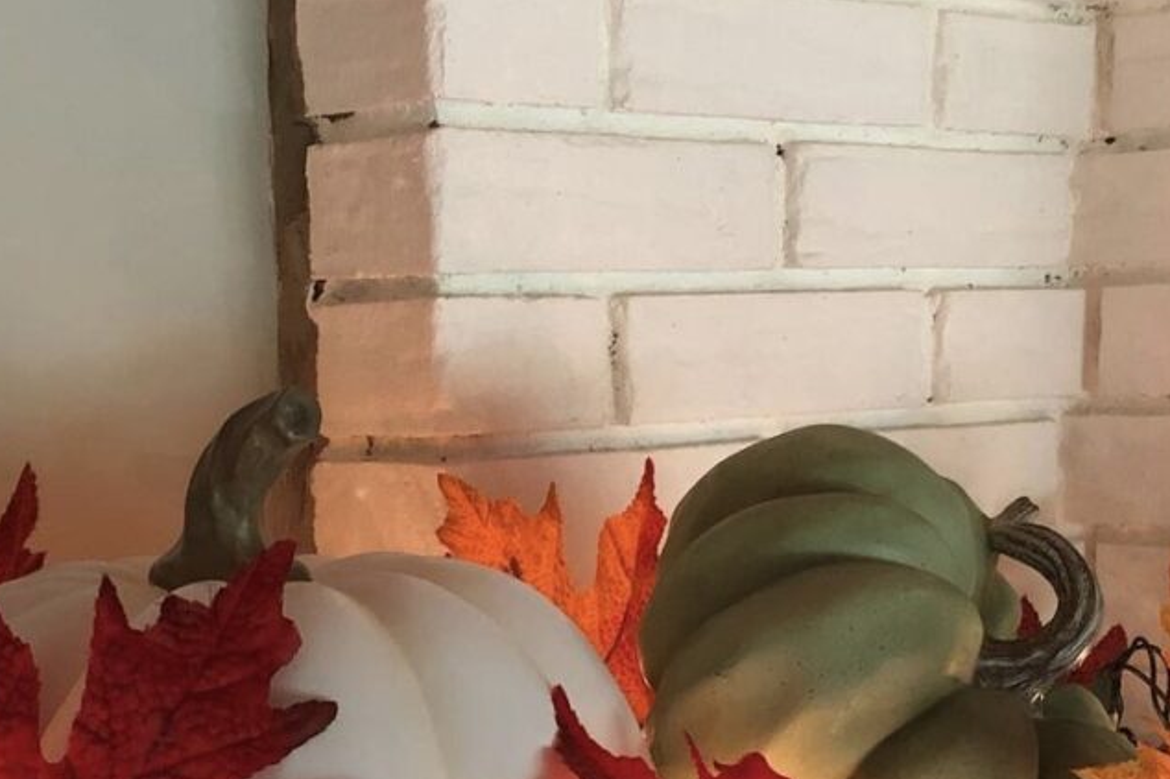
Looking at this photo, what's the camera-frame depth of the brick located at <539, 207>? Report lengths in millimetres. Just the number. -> 1236
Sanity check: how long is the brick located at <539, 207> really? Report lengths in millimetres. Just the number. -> 189
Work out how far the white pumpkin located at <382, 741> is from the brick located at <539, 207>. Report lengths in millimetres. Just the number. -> 405
